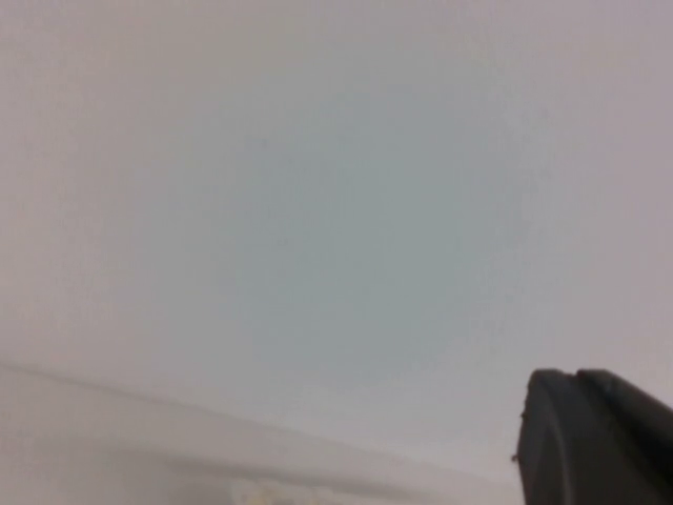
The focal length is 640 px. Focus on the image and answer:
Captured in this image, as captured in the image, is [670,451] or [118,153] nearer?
[670,451]

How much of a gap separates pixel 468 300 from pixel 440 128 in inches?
5.08

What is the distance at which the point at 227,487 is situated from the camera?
0.433 meters

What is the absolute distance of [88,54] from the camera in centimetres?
35.0

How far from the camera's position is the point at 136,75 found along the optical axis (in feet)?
1.171

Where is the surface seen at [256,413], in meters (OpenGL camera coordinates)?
(-0.056, -0.117, -0.487)

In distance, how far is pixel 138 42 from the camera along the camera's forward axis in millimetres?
348

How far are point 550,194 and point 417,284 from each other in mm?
105

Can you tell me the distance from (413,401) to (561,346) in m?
0.117

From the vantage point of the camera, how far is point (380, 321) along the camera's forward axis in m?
0.452

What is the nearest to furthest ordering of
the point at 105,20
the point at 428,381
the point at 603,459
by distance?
the point at 603,459
the point at 105,20
the point at 428,381

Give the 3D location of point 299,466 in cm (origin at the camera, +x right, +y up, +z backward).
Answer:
(-2.3, -15.6, -48.3)

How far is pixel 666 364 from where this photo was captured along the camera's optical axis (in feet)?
1.611

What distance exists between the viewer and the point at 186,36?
13.70 inches

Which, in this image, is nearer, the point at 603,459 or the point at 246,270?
the point at 603,459

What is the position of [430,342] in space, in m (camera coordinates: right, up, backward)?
(0.074, -0.060, -0.465)

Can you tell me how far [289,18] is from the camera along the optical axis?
34.8 cm

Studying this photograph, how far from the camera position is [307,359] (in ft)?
1.523

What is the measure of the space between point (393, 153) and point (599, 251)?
0.542 feet

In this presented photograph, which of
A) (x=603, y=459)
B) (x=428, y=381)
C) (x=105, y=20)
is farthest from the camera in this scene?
(x=428, y=381)

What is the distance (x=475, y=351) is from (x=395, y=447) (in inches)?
4.25

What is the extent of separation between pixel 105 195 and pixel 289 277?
127 millimetres
